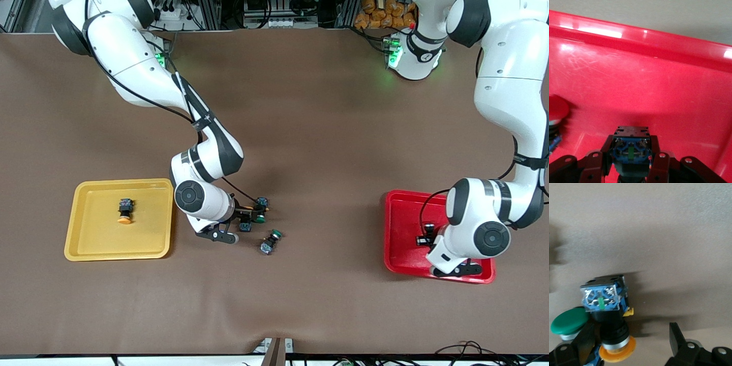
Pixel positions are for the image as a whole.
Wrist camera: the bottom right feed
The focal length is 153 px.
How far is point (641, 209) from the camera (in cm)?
13.3
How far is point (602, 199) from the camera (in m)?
0.136
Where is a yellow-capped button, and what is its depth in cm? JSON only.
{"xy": [607, 314], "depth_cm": 13.7}
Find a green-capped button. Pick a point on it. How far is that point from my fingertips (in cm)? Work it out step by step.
Where the fingertips would meet: pixel (631, 327), depth ≈ 16.4 cm
Green-capped button: pixel (568, 323), depth ≈ 14.5 cm
Ahead = object depth − fingertip depth = 14.5 − 16.4 = -1.9 cm
Right of the fingertips ≈ -6.0 cm
Down from the fingertips ≈ -1.1 cm
Distance = √(ahead² + right² + down²) = √((-1.9)² + (-6.0)² + (-1.1)²) = 6.4 cm
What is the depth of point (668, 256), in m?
0.142
